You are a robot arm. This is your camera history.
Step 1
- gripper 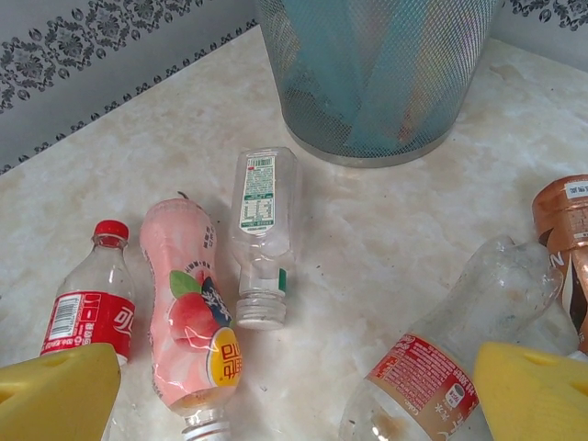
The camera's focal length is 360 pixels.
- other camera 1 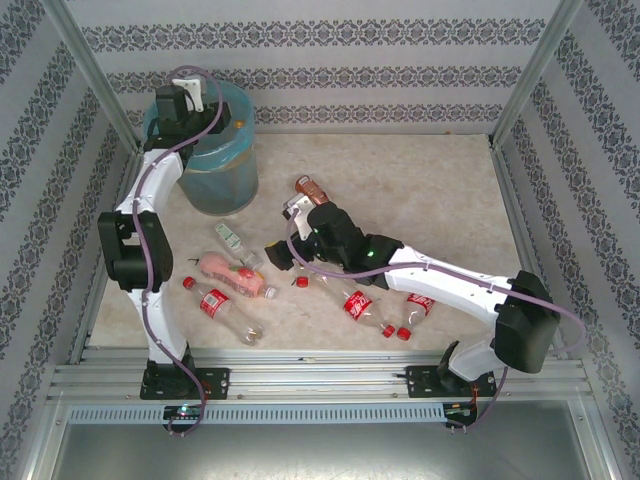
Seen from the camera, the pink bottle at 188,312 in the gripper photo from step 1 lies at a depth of 10 inches.
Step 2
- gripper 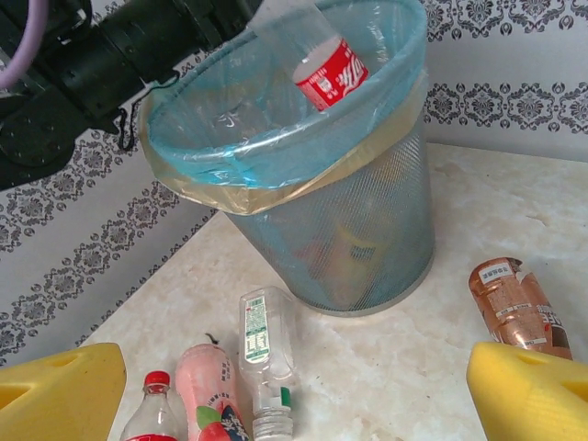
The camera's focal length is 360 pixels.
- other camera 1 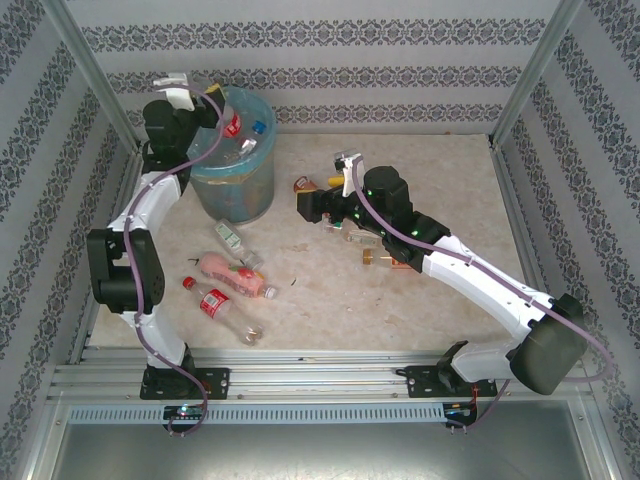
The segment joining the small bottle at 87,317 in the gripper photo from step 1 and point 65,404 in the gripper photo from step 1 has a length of 9 inches.
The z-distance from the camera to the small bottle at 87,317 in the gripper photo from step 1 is 11 inches.
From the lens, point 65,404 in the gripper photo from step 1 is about 3 inches away.
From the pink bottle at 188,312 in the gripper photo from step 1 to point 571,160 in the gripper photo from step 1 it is 16 inches.
